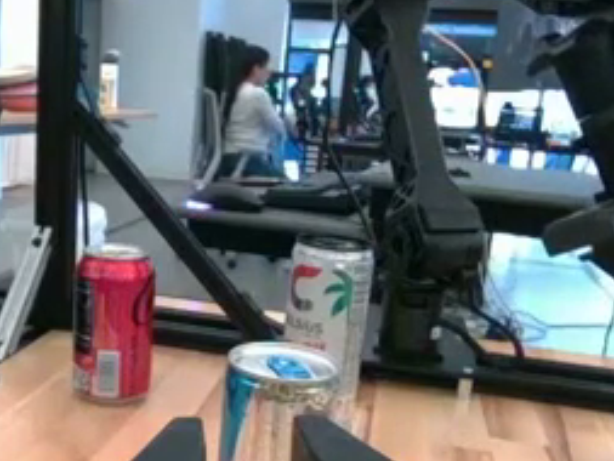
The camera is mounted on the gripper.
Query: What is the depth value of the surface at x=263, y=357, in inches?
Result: 14.1 in
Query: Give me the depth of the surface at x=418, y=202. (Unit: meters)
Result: 0.725 m
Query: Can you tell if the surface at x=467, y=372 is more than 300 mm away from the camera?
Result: yes
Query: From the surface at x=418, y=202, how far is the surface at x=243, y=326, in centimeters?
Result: 19.8 cm
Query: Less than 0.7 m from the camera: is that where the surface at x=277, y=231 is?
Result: no
